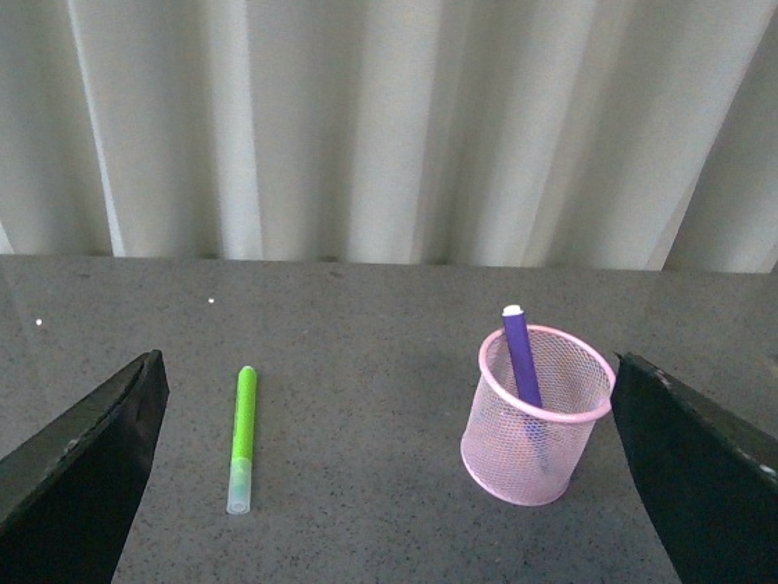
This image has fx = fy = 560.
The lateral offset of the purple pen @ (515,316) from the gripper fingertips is 11.9cm to the right.
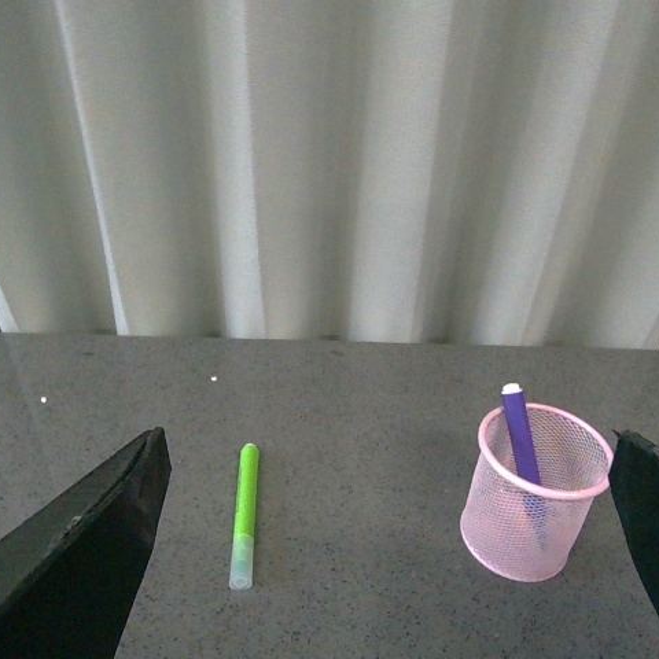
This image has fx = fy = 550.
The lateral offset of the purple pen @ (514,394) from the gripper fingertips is 11.9cm to the right.
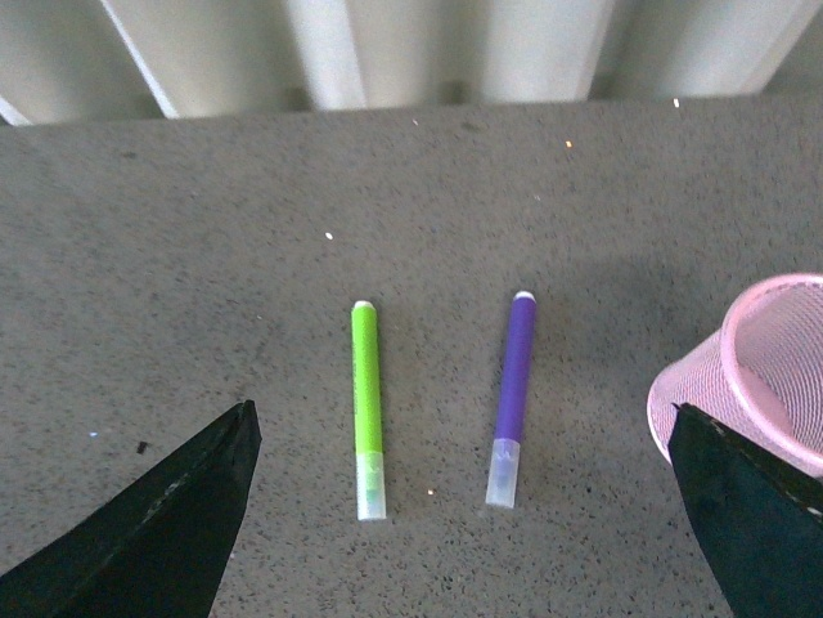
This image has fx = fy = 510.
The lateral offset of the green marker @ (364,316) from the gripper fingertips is 3.8cm to the left.
